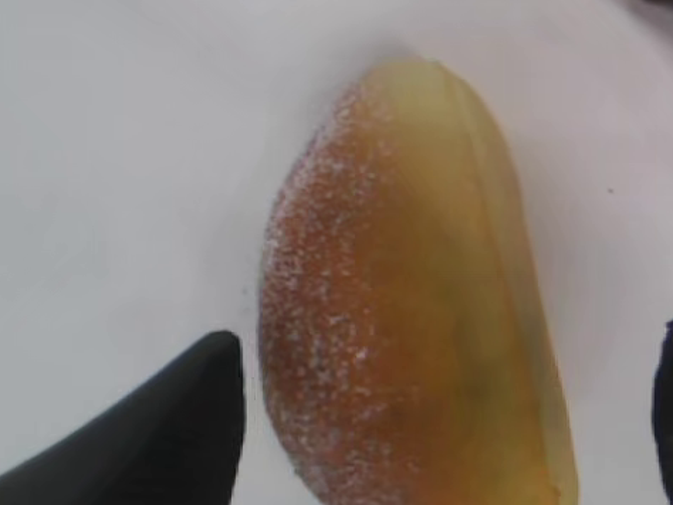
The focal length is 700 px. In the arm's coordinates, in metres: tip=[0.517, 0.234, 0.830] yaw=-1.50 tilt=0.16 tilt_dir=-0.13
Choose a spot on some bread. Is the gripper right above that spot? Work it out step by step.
Bread: at (415, 331)
Where the gripper would land: (447, 360)
Error right in the image ≈ -0.006 m
Error up in the image ≈ 0.005 m
Image right, in the arm's axes = (cos(yaw), sin(yaw)) = (cos(-1.50), sin(-1.50)) = (0.071, -0.997)
Image up, in the arm's axes = (-sin(yaw), cos(yaw)) = (0.997, 0.071)
Move = error right · image right + error up · image up = -0.006 · (0.071, -0.997) + 0.005 · (0.997, 0.071) = (0.005, 0.006) m
Target = tip + move = (0.517, 0.234) + (0.005, 0.006) = (0.522, 0.240) m
Distance to move = √(0.005² + 0.006²) = 0.008 m
Lined up (within 0.02 m)? 0.008 < 0.02, so yes
